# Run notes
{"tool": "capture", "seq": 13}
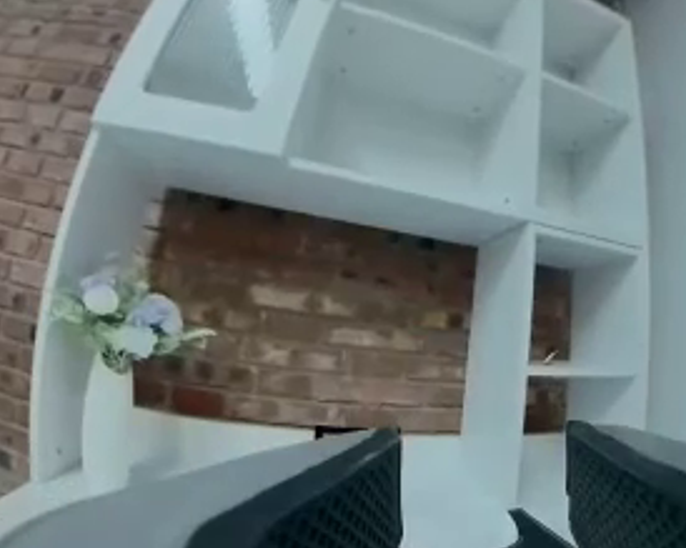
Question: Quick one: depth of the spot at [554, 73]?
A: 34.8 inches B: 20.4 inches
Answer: A

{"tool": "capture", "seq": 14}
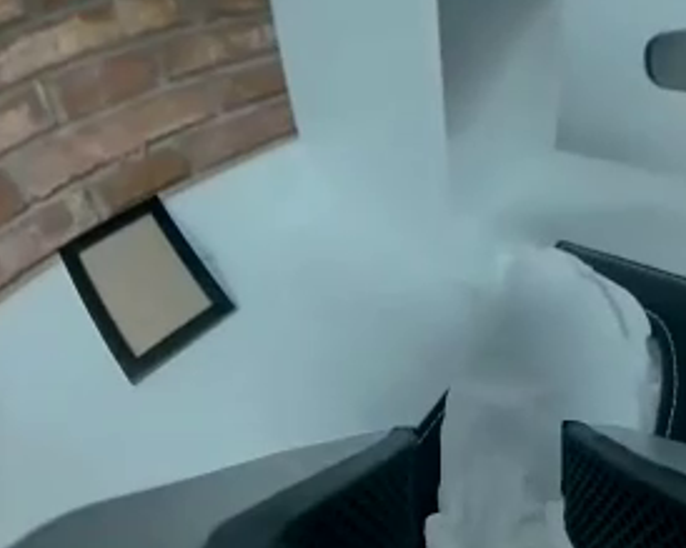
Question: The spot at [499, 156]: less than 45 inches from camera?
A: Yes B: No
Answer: A

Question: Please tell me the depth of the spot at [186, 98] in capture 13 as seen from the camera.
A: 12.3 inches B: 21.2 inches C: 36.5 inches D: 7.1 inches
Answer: B

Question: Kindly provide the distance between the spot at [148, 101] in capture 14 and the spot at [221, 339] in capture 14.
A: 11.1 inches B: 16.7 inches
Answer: A

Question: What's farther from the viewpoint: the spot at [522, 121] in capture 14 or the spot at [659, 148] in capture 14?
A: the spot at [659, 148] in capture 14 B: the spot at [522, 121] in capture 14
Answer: A

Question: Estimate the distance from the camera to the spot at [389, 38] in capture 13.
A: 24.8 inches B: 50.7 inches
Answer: A

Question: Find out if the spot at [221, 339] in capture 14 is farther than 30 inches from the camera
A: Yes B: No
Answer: B

